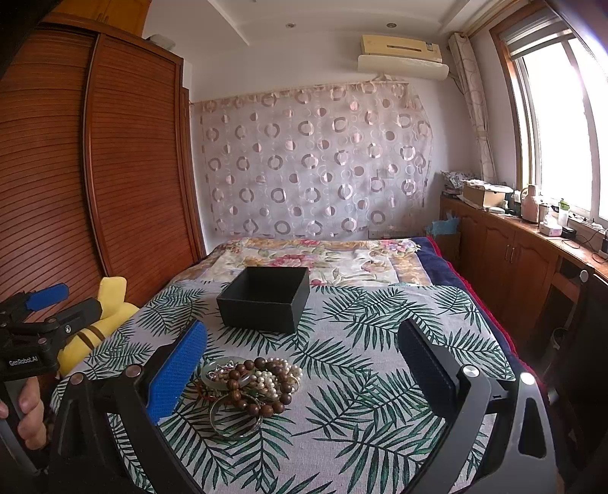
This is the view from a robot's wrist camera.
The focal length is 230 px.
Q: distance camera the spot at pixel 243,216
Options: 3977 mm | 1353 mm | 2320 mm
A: 2320 mm
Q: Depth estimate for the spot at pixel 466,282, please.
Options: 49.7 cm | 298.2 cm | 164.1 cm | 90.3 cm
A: 90.3 cm
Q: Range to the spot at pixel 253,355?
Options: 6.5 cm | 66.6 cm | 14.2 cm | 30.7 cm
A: 30.7 cm
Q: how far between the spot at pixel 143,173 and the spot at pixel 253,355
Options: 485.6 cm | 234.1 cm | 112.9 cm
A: 112.9 cm
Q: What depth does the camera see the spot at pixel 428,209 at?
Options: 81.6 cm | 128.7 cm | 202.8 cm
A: 202.8 cm
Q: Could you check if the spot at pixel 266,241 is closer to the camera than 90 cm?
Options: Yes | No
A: No
